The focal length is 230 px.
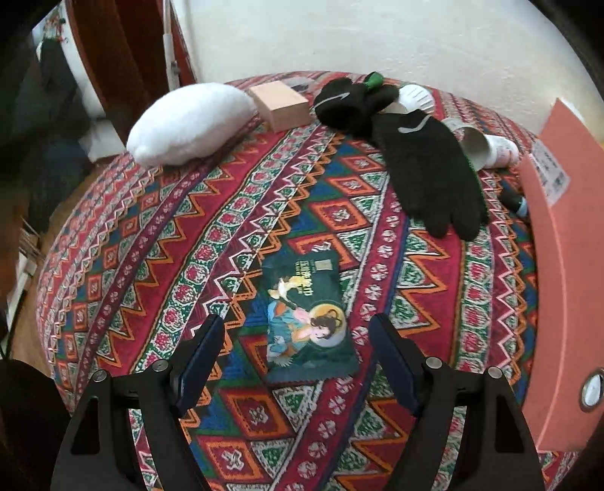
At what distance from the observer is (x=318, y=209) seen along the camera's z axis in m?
0.198

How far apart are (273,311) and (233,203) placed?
4.68 inches

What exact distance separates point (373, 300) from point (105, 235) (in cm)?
31.6

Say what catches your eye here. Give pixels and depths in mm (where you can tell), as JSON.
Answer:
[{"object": "tan box", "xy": [281, 104], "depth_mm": 260}, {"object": "small dark bottle", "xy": [513, 200]}, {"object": "red patterned cloth", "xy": [159, 242], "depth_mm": 203}, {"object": "dark green picture card", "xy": [308, 317], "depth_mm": 144}, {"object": "white wall", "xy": [378, 42]}, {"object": "black glove", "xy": [430, 166], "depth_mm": 177}]

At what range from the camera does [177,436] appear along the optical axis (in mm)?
42

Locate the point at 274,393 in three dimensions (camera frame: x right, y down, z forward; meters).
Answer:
(-0.014, 0.085, 0.127)

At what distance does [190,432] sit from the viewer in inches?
4.45

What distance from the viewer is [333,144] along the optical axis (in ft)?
0.837

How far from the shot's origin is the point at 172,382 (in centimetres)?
6.4

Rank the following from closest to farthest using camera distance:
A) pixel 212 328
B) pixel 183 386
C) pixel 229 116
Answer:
pixel 183 386 → pixel 212 328 → pixel 229 116

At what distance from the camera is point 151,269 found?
187mm

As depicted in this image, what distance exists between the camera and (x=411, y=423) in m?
0.103

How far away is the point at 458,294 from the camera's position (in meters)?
0.143

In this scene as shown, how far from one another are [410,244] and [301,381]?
0.425 ft

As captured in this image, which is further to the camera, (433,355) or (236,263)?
(236,263)

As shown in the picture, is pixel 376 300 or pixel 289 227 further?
pixel 289 227

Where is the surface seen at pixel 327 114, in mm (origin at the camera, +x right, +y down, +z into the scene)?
(36, -171, 240)

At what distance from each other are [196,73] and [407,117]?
0.859 metres
